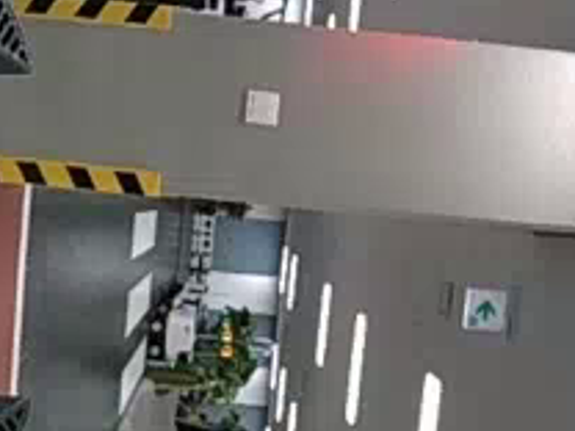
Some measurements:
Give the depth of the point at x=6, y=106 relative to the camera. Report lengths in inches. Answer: Looks like 85.0 inches.
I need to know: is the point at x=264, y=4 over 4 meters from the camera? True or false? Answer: True
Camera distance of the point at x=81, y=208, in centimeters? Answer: Maybe 395.2 centimeters.
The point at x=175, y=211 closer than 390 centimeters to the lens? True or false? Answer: False
